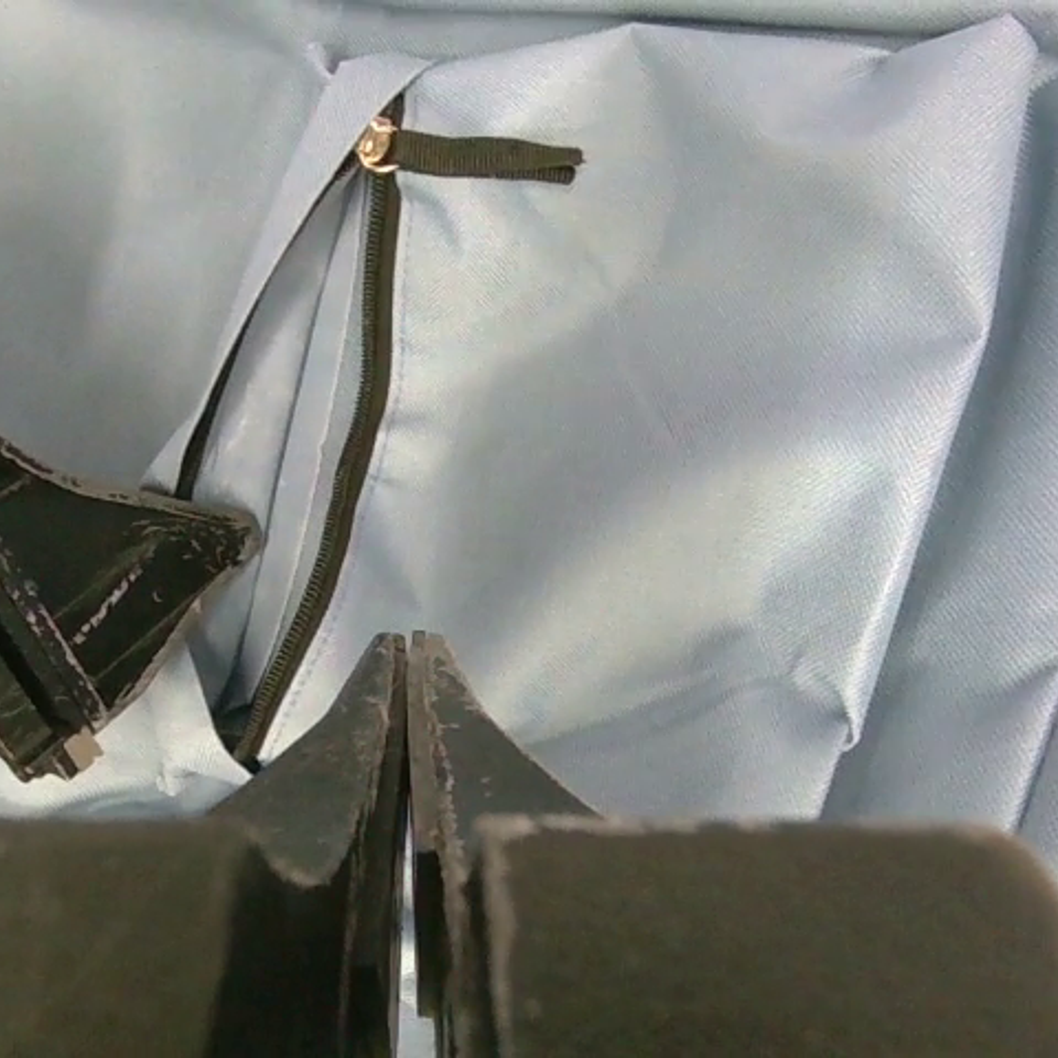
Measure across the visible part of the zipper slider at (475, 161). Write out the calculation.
Real size ≈ 5.9 cm
Edge pixels: (358, 141), (573, 178)
Size in pixels = √((573 − 358)² + (178 − 141)²) = 218 px
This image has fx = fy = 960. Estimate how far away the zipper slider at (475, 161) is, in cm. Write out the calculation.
Depth = focal length × real size / size in pixels = 960 × 5.9 / 218 = 26.0 cm
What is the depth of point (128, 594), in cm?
24.5
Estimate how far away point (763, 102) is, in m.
0.219
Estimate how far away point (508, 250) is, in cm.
24.4
